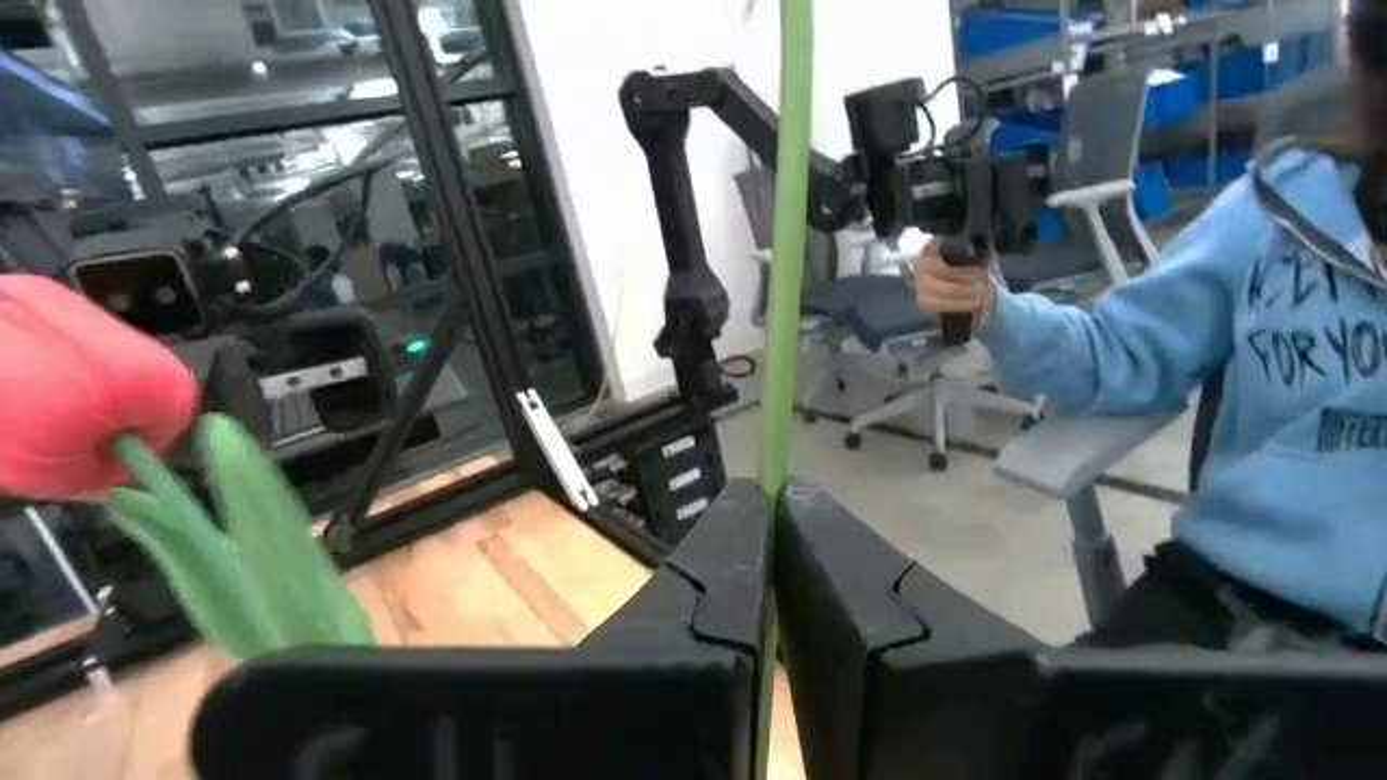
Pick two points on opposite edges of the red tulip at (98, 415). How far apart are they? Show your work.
Actual size ≈ 3.6 cm
Edge pixels: (98, 306), (98, 492)
Apparent size = 492 - 306 = 186 px
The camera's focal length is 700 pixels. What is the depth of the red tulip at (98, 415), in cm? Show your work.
Distance = focal length × actual size / apparent size = 700 × 3.6 / 186 = 13.5 cm
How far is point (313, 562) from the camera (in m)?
0.12
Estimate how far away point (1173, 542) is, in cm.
70.1
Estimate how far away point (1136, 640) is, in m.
0.65
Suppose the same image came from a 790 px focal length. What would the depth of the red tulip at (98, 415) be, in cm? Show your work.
Distance = focal length × actual size / apparent size = 790 × 3.6 / 186 = 15.3 cm
